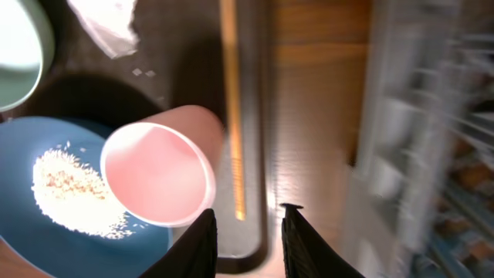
<question>To retreat from the pale pink cup, should a gripper at the image's centre head left or right in the picture?</question>
<answer>right</answer>
<question>Imagine wiping the image blank with a sideways stroke beginning at the left border. Does the pale pink cup vanish ahead of the centre point?</question>
<answer>yes</answer>
